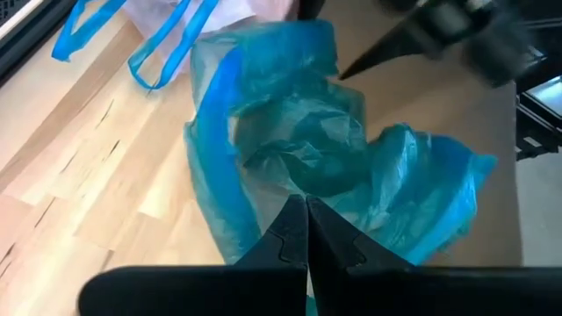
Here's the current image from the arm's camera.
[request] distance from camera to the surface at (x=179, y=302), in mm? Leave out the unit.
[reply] 35
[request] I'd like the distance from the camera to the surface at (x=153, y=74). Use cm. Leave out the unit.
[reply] 36.4
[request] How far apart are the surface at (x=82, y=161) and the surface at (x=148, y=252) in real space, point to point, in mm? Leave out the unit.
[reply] 124
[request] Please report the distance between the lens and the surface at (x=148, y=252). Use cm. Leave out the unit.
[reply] 31.0
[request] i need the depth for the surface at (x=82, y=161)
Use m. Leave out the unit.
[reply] 0.311
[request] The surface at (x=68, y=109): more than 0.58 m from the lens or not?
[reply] No.
